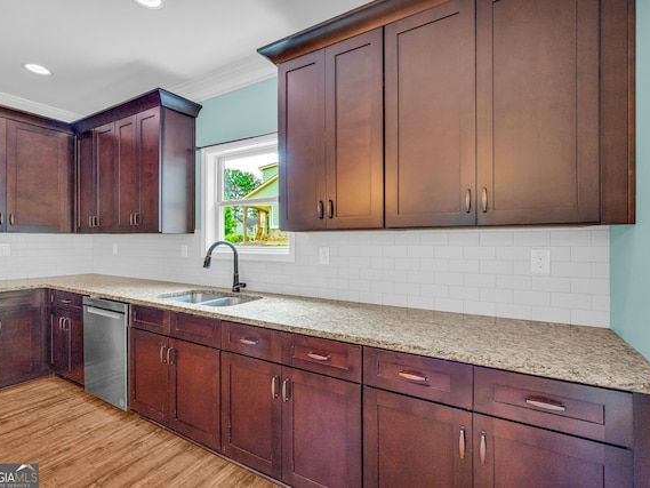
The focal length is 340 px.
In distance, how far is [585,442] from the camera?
106cm

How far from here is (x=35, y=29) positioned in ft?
7.48

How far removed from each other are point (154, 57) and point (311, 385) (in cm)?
266

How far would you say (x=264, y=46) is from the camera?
7.45 feet

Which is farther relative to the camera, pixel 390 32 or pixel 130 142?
pixel 130 142

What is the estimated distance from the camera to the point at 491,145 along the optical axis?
4.81ft

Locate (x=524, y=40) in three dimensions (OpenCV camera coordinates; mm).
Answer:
(843, -857, 1402)

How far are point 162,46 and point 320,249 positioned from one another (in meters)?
1.87

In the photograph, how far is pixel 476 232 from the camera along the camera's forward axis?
6.05ft

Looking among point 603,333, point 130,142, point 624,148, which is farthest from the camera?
point 130,142

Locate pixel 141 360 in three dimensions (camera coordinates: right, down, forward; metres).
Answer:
(-1.30, 0.82, 2.40)

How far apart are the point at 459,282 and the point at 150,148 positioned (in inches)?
105

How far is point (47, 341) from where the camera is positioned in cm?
323

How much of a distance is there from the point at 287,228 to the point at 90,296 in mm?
1830

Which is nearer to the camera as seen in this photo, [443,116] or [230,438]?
[443,116]

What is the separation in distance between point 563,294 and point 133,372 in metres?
2.78

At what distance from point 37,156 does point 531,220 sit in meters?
4.26

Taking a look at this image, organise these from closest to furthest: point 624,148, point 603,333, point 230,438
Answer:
point 624,148
point 603,333
point 230,438

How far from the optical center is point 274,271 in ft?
8.65

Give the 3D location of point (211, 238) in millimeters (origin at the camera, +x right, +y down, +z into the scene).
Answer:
(-1017, -52, 3056)

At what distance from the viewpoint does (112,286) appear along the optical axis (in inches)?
119

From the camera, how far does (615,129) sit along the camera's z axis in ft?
4.14
